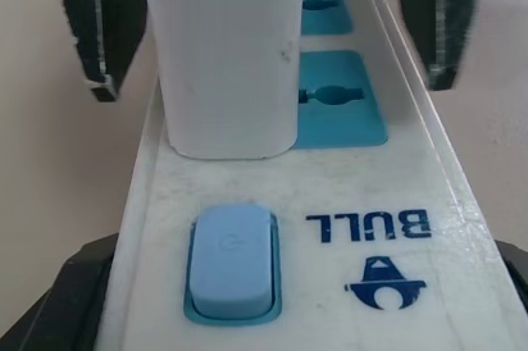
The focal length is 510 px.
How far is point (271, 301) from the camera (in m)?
0.07
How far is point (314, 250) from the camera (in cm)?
7.3
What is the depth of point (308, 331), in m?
0.07
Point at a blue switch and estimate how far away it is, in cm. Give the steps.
Pixel: (235, 263)
Edge pixels: (187, 264), (280, 264)
Apparent size = 280 - 187 = 93 px
Actual size ≈ 1.3 cm
Distance from the camera = focal length × actual size / apparent size = 510 × 1.3 / 93 = 7.1 cm
